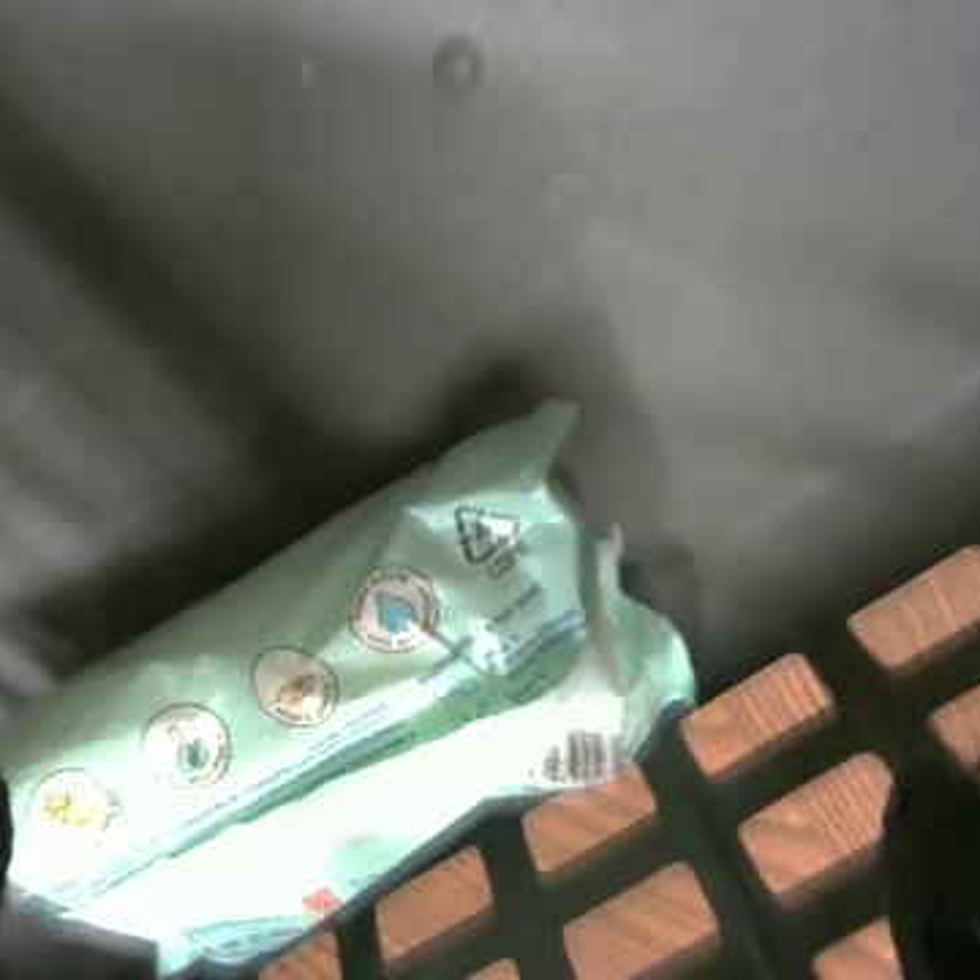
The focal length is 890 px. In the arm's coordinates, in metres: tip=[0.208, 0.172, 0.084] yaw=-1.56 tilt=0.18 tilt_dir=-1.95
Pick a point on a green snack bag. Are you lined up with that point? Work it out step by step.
Green snack bag: pixel (428, 671)
Spot straight below the gripper: (389, 603)
Gap right in the picture ≈ 0.005 m
Gap up in the picture ≈ -0.009 m
Picture right, in the arm's axes = (cos(yaw), sin(yaw)) = (cos(-1.56), sin(-1.56)) = (0.011, -1.000)
Picture up, in the arm's axes = (-sin(yaw), cos(yaw)) = (1.000, 0.011)
Move = gap right × picture right + gap up × picture up = 0.005 × (0.011, -1.000) + (-0.009) × (1.000, 0.011) = (-0.009, -0.005) m
Goal = tip + move = (0.208, 0.172) + (-0.009, -0.005) = (0.199, 0.167) m
Distance to move = √((-0.009)² + (-0.005)²) = 0.010 m
Lined up (within 0.02 m)? 0.010 < 0.02, so yes
